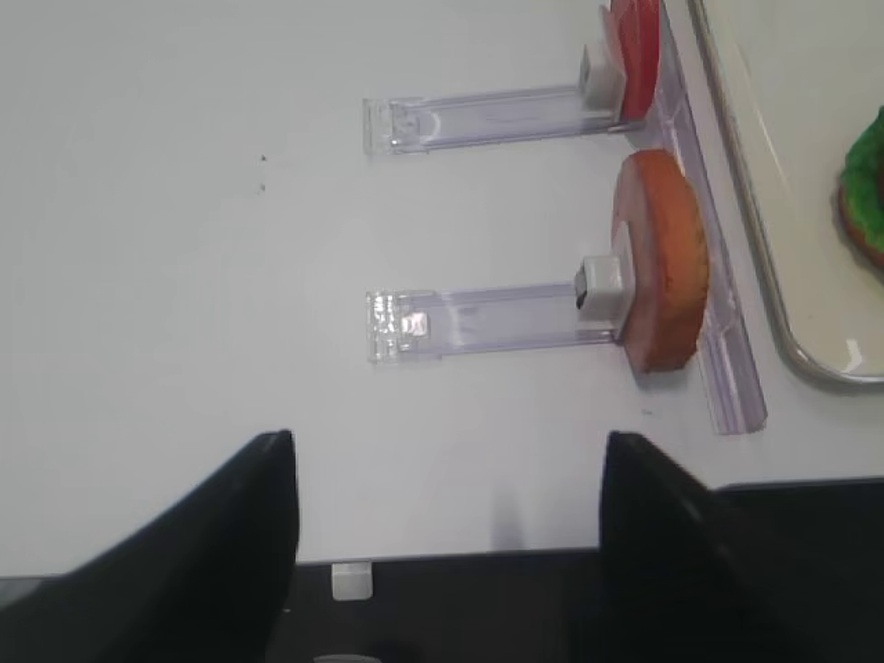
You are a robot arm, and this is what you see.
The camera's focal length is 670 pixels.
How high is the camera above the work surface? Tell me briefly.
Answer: The lens's height over the work surface is 32.7 cm.
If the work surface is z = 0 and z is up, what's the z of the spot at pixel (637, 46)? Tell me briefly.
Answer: Relative to the work surface, the height of the spot at pixel (637, 46) is 6.4 cm.
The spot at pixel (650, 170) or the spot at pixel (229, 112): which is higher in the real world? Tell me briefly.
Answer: The one that's higher is the spot at pixel (650, 170).
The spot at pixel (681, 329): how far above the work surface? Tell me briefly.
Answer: Measured up from the work surface, the spot at pixel (681, 329) is at 7.4 cm.
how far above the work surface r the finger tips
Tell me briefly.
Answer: To bring its tips level with the work surface, the hand must descend 20.5 cm.
